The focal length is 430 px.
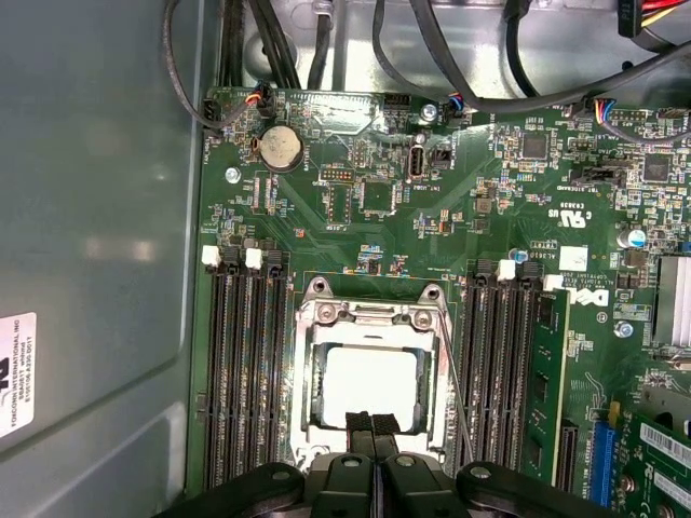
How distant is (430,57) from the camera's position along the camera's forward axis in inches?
8.67

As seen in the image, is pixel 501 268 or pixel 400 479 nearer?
pixel 400 479

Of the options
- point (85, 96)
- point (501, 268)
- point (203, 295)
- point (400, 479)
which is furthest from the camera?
point (203, 295)

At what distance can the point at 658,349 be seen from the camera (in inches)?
8.04

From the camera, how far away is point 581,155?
20.4cm

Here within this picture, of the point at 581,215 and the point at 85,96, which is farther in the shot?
the point at 581,215

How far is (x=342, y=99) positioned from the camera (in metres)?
0.209

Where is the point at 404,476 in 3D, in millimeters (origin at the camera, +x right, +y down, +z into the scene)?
(14, 50, 100)

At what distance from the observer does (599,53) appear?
21.6cm

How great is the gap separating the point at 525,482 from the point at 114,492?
0.152 metres

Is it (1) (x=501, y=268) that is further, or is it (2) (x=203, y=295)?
(2) (x=203, y=295)

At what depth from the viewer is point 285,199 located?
211mm

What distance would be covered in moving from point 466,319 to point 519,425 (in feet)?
0.188

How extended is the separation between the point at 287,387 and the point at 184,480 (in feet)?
0.244

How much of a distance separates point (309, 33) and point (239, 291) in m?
0.141

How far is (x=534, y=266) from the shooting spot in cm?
19.2

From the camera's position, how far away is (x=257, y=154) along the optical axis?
209 millimetres

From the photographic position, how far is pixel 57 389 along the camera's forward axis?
0.406 feet

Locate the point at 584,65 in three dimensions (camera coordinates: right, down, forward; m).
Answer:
(0.123, -0.102, 0.217)

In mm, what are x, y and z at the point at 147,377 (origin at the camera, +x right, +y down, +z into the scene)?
(-82, 47, 177)

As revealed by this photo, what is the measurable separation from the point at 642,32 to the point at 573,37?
3.8 cm

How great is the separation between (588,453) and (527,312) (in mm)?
77

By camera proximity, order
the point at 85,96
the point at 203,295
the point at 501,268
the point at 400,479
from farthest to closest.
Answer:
the point at 203,295
the point at 501,268
the point at 85,96
the point at 400,479
